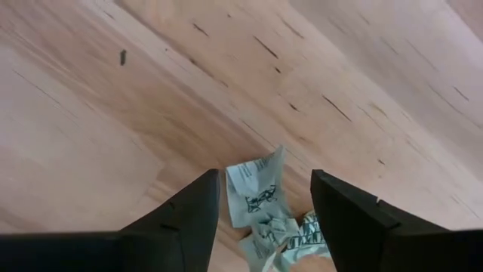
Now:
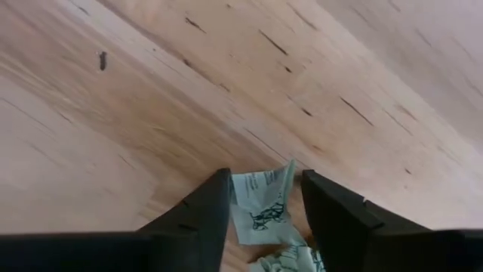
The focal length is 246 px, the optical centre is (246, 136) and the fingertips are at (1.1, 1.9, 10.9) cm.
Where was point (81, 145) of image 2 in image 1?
[100, 129]
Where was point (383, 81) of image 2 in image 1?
[357, 82]
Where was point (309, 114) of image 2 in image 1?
[295, 109]
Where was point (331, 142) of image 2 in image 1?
[314, 134]
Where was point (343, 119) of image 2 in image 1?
[324, 114]
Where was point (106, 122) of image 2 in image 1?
[122, 110]
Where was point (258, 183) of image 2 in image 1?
[251, 171]
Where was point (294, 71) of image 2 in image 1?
[283, 72]
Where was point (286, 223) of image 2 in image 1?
[277, 200]
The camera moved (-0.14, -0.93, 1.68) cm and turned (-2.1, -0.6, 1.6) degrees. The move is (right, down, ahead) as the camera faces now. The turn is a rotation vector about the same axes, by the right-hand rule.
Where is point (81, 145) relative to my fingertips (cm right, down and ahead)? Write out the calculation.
Match in image 1: (100, 129)
Lens distortion: small
With the camera's turn undone = (100, 129) rotated by (2.1, 0.6, -1.6) degrees = (103, 124)
Shift in x = 103 - 81 = 22 px
Pixels from centre = 103 - 246 = -143 px
Depth = (focal length * move right - pixels from centre * move ahead) / shift = (246 * (-0.14) - (-143) * 1.68) / 22 = (-34.44 - (-240.24)) / 22 = 205.8 / 22 = 9.4 cm
Right of the camera = (x - centre x) * depth / focal length = (81 - 246) * 9.4 / 246 = -6.3 cm
Down from the camera = (y - centre y) * depth / focal length = (145 - 136) * 9.4 / 246 = 0.3 cm
From the fingertips = (right, down, depth) - fingertips = (-6.3, 0.3, 9.4) - (1.1, 1.9, 10.9) = (-7.4, -1.6, -1.5) cm
Between the fingers? no
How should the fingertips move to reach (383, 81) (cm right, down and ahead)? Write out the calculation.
Match in image 1: (357, 82)
Lens distortion: small
With the camera's turn undone = (357, 82) rotated by (2.1, 0.6, -1.6) degrees = (359, 69)
Shift in x = 359 - 383 = -24 px
Pixels from centre = 359 - 246 = 113 px
Depth = (focal length * move right - pixels from centre * move ahead) / shift = (246 * (-0.14) - 113 * 1.68) / (-24) = (-34.44 - 189.84) / (-24) = -224.28 / (-24) = 9.3 cm
Right of the camera = (x - centre x) * depth / focal length = (383 - 246) * 9.3 / 246 = 5.2 cm
Down from the camera = (y - centre y) * depth / focal length = (81 - 136) * 9.3 / 246 = -2.1 cm
From the fingertips = (right, down, depth) - fingertips = (5.2, -2.1, 9.3) - (1.1, 1.9, 10.9) = (4.1, -4.0, -1.6) cm
Between the fingers? no
